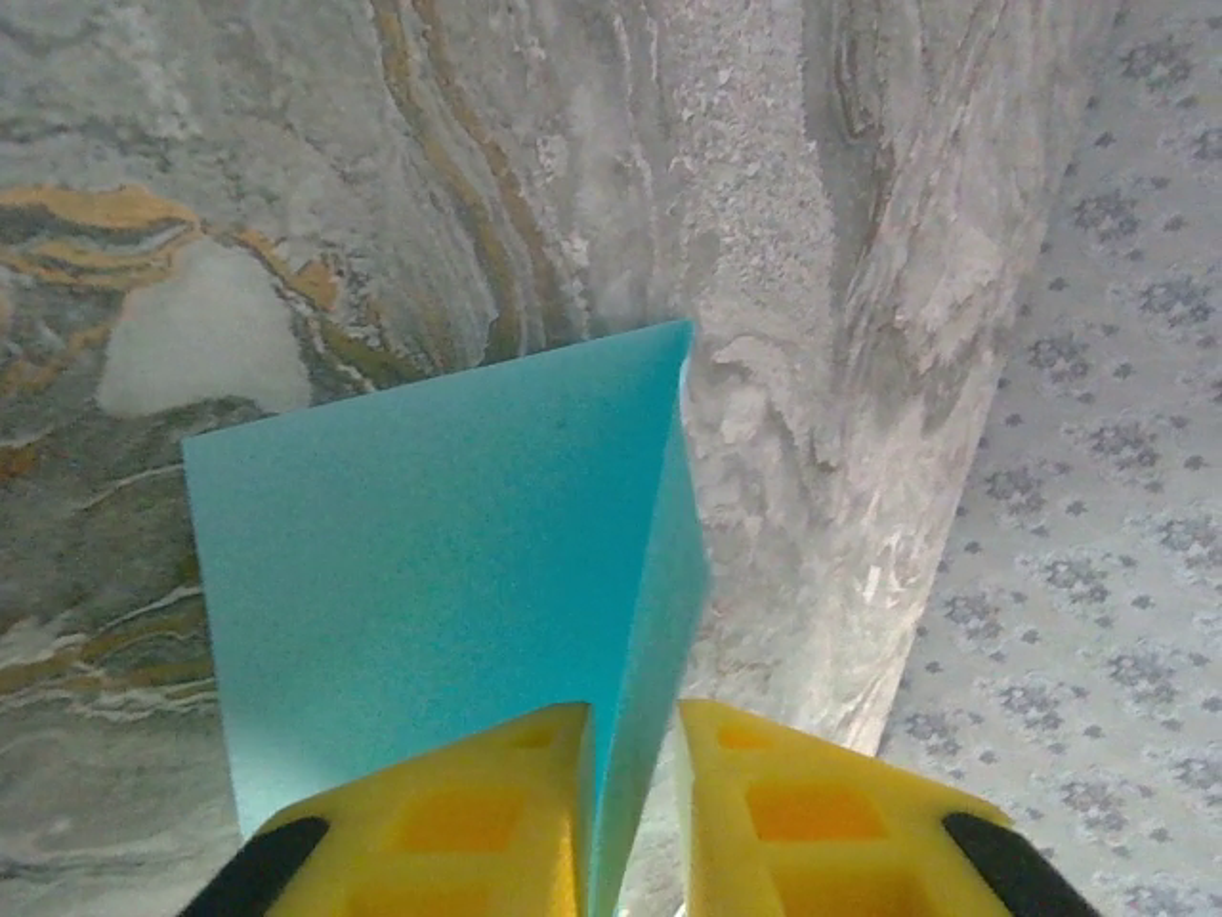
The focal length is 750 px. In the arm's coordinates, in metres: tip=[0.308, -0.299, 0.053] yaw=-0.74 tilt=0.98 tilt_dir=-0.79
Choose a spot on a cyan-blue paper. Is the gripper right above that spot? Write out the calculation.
Cyan-blue paper: pixel (440, 558)
Going straight down, the gripper lands at: (440, 639)
Gap right in the image ~ 0.002 m
Gap up in the image ~ 0.013 m
Image right, in the arm's axes = (cos(yaw), sin(yaw)) = (cos(-0.74), sin(-0.74)) = (0.738, -0.674)
Image up, in the arm's axes = (-sin(yaw), cos(yaw)) = (0.674, 0.738)
Move = gap right * image right + gap up * image up = 0.002 * (0.738, -0.674) + 0.013 * (0.674, 0.738) = (0.010, 0.008) m
Goal = tip + move = (0.308, -0.299) + (0.010, 0.008) = (0.318, -0.291) m
Length of the move = sqrt(0.010**2 + 0.008**2) = 0.013 m
Lined up (within 0.02 m)? 0.013 < 0.02, so yes
